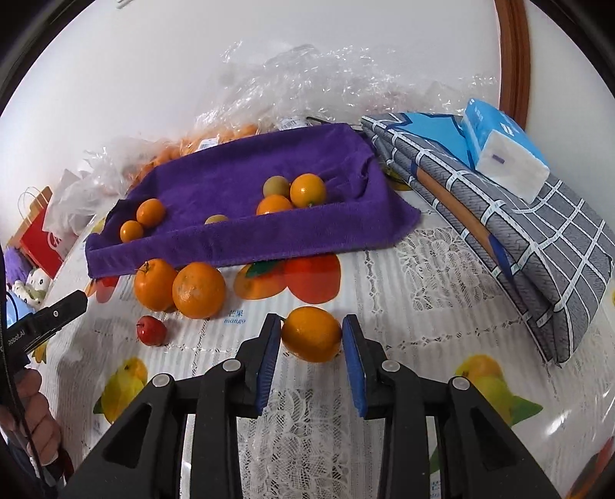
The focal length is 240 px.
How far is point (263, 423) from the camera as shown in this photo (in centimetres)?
10.8

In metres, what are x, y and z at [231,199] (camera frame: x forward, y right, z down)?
(0.255, -0.093, -0.071)

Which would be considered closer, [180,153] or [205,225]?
[205,225]

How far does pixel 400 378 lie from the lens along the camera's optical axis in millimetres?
70

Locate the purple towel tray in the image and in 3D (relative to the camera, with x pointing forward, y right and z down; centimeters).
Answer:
(245, 245), at (17.7, -5.1, -1.2)

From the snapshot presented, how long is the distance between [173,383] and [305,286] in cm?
11.6

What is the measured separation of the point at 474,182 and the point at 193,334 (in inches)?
9.66

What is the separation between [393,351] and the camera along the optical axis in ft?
0.419

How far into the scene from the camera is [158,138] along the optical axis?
423 millimetres

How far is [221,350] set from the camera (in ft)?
0.468

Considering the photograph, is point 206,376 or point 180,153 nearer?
point 206,376

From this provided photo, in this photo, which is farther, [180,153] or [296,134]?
[180,153]

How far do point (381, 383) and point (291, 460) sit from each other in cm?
7.4

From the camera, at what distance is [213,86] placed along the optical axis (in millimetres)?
354

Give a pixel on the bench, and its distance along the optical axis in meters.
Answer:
(404, 268), 0.164 meters

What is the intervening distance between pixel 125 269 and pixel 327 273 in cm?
21.6

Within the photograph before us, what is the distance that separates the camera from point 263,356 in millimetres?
85

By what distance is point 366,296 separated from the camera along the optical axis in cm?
15.6

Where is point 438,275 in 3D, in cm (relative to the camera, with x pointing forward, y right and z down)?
(15.6, 9.3, 1.1)

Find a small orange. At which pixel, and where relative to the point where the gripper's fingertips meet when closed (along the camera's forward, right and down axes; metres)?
[311, 334], offset (-0.024, -0.001, -0.003)
